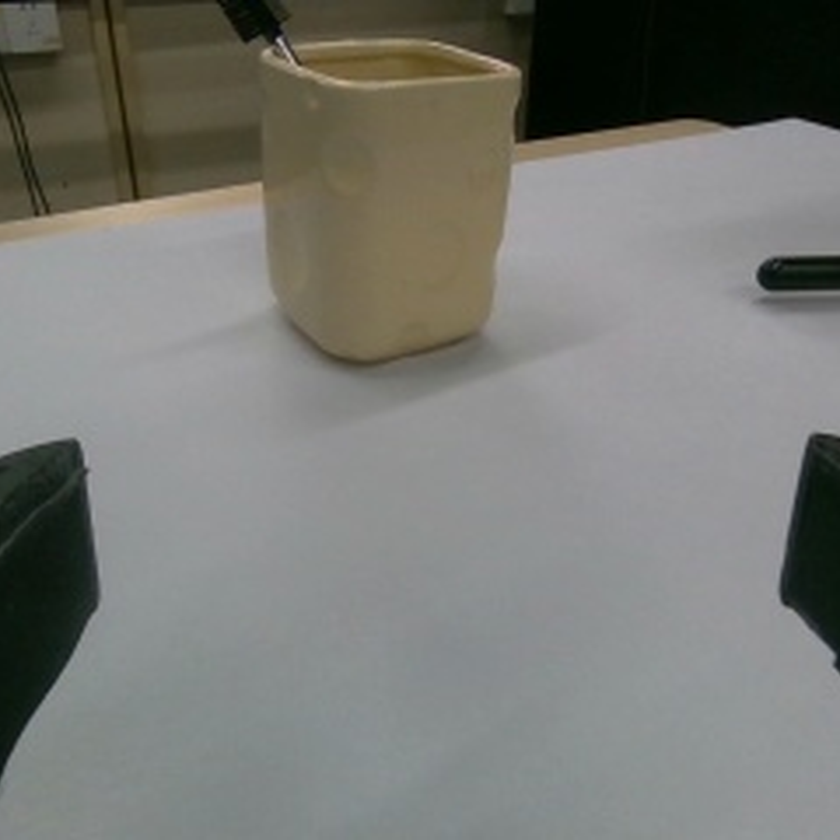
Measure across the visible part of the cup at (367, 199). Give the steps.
True size: about 9.5 cm
Edge pixels: (264, 202), (505, 196)
Size in the image = sqrt((505 - 264)^2 + (202 - 196)^2) = 241 px
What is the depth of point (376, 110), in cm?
24.7
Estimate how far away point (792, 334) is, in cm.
34.4
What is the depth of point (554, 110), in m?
1.46
